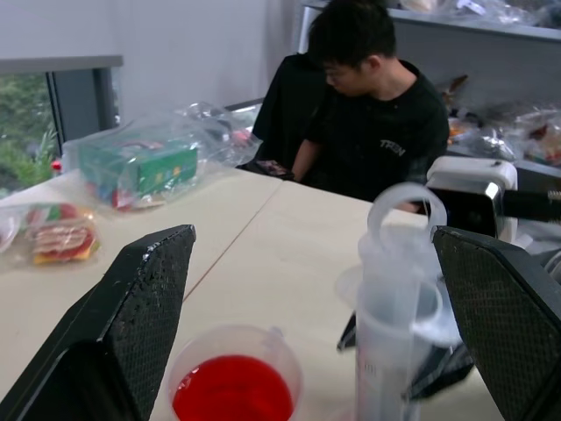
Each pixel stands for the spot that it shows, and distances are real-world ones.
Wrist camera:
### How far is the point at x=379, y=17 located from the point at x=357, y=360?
90cm

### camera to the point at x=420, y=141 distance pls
98cm

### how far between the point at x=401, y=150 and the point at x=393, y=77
21cm

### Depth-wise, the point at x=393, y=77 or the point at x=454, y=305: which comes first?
the point at x=454, y=305

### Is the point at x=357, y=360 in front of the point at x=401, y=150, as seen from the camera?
yes

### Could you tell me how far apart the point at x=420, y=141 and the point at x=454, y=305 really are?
98cm

